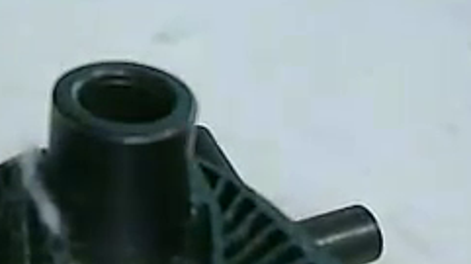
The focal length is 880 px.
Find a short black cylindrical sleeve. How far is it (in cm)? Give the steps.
Position in the image: (118, 171)
Edges: (35, 200), (191, 210)
Size in pixels = √((191 - 35)² + (210 - 200)²) = 156 px
Physical size ≈ 2.1 cm
Distance = focal length · physical size / size in pixels = 880 · 2.1 / 156 = 11.8 cm
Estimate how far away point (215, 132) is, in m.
0.305
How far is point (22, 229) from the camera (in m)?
0.117
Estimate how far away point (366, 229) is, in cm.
26.1
